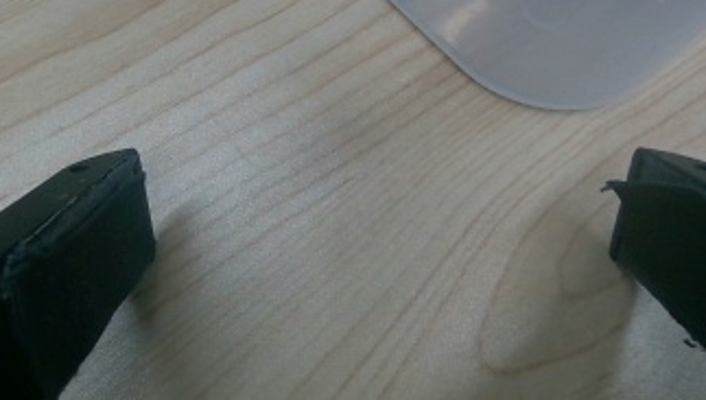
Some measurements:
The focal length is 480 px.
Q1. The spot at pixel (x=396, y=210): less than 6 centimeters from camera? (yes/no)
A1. no

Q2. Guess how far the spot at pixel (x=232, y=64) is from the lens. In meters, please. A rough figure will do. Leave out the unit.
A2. 0.11

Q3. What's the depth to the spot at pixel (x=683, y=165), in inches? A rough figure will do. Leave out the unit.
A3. 3

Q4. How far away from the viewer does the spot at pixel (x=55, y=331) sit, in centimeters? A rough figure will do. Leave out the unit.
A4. 6

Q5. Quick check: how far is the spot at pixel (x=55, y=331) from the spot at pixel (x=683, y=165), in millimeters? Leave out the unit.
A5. 94

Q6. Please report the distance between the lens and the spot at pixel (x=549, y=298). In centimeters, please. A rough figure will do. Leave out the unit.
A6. 9

